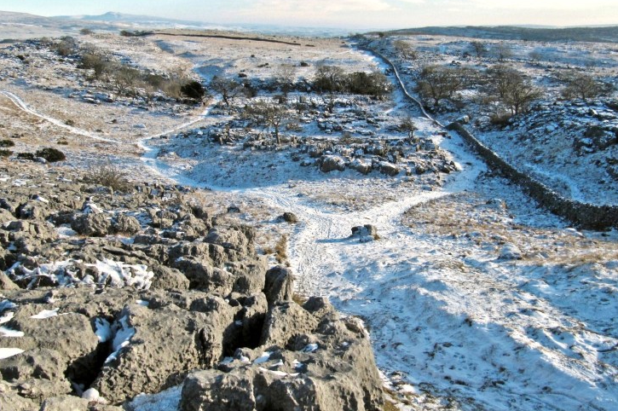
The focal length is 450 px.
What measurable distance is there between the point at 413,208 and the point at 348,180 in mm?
5596

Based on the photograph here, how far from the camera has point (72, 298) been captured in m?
8.31

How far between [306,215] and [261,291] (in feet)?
38.1

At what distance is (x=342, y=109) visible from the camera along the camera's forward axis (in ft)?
152

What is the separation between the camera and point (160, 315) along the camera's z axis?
7.98 meters

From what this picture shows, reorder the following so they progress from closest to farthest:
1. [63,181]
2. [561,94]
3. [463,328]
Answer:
1. [463,328]
2. [63,181]
3. [561,94]

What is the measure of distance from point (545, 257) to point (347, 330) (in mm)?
10918

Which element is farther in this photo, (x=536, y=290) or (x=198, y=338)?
(x=536, y=290)

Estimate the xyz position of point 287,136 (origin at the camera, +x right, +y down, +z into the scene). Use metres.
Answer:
(-1.75, -5.79, 37.35)

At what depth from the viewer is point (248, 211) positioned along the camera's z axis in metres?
23.7

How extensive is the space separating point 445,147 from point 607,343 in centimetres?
2567

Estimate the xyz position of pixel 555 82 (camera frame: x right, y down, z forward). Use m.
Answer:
(29.42, -14.70, 52.16)

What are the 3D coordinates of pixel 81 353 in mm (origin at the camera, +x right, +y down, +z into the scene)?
(-3532, 2299, 7129)

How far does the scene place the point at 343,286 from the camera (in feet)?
51.5

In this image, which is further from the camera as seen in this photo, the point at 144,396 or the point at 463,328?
the point at 463,328

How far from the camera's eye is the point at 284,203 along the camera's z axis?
81.9 feet

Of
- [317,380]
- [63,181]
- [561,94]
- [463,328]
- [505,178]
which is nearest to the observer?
[317,380]

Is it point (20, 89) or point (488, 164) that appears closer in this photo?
point (488, 164)

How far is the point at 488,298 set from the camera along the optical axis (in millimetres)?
13483

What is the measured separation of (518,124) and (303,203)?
2107 cm

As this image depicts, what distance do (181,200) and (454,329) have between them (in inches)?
620

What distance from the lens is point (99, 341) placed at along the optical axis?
7456 mm

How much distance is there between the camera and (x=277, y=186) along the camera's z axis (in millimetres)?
28067
